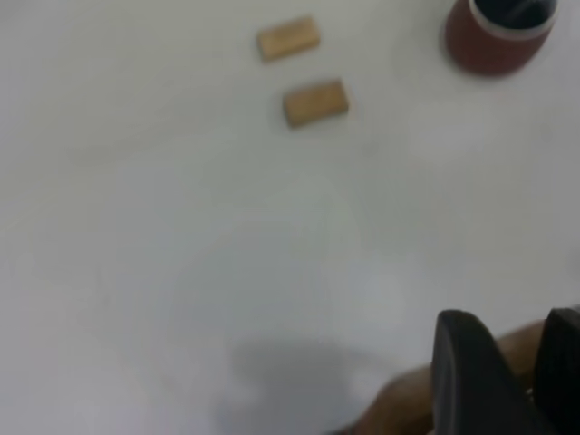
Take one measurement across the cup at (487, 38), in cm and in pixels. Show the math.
Real span: about 9.4 cm
Edges: (444, 38), (546, 38)
Apparent span = 546 - 444 = 102 px
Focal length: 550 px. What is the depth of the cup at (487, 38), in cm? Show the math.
Distance = focal length * real span / apparent span = 550 * 9.4 / 102 = 50.7 cm
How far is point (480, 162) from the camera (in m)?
0.553
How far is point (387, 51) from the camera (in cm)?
58.0
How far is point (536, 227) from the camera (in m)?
0.538
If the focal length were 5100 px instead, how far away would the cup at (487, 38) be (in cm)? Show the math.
Distance = focal length * real span / apparent span = 5100 * 9.4 / 102 = 470.0 cm
